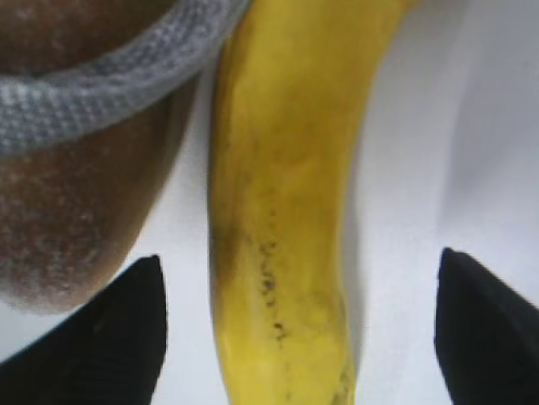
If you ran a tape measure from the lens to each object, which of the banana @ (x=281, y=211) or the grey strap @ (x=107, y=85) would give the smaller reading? The grey strap
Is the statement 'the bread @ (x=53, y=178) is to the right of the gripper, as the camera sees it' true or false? False
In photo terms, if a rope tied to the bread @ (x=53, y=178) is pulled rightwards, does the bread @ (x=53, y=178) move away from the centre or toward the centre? Toward the centre
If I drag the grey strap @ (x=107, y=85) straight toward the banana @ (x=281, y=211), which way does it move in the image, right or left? Right
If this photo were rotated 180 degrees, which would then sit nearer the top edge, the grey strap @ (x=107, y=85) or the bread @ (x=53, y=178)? The bread
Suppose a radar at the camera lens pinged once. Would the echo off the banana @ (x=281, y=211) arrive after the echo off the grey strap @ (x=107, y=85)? Yes
